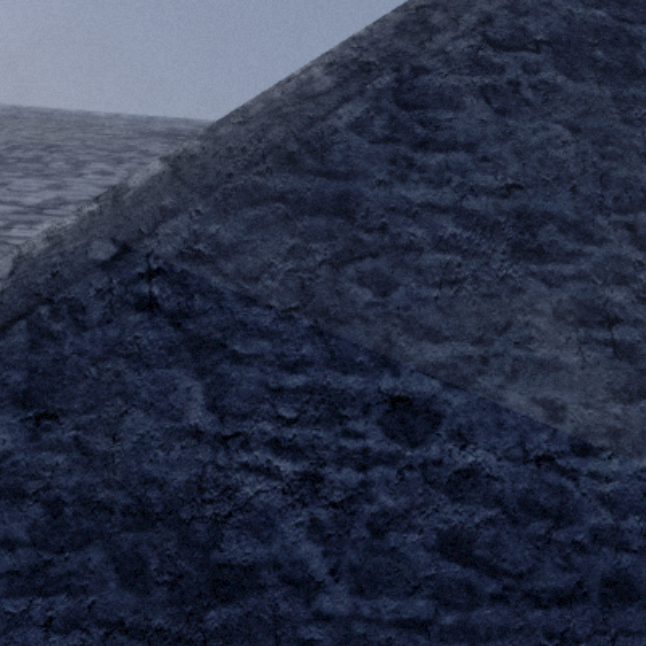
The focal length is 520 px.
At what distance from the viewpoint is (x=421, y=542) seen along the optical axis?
194cm

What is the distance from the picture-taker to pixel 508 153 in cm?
229

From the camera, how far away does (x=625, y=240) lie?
2259mm

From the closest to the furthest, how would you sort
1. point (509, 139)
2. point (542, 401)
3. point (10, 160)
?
point (542, 401)
point (509, 139)
point (10, 160)

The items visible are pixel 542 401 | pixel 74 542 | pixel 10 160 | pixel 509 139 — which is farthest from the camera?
pixel 10 160

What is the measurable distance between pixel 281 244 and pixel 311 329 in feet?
1.24

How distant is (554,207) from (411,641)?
1845 millimetres

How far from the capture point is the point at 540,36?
8.01 ft

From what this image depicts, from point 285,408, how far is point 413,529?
66 centimetres

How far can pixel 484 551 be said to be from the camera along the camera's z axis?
6.40 ft

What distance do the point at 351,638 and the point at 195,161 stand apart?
1960 mm

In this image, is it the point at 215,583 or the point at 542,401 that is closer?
the point at 215,583

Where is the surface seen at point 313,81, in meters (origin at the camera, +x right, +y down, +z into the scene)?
(-0.04, -1.10, 2.34)

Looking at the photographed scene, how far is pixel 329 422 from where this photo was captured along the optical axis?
6.51 ft

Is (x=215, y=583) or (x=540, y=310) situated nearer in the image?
(x=215, y=583)

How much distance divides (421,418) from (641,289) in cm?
113

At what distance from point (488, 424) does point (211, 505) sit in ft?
3.63

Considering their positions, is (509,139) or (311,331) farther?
(509,139)

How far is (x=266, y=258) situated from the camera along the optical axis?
2.10 m

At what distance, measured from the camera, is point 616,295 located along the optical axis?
2201 millimetres

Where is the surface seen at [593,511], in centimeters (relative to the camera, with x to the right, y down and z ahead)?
(106, 73, 201)

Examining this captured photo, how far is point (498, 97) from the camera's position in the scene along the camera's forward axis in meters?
2.35

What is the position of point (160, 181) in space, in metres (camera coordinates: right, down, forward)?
(-0.69, -0.60, 2.17)
